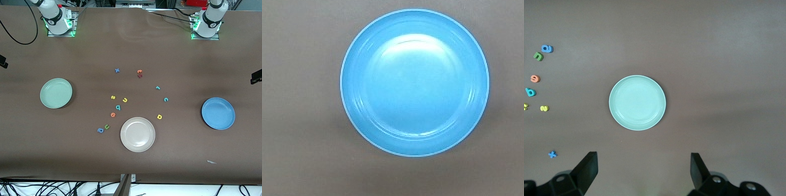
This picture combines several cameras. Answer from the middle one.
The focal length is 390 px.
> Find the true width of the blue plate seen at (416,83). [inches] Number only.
7.9
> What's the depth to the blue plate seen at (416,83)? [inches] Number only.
21.1
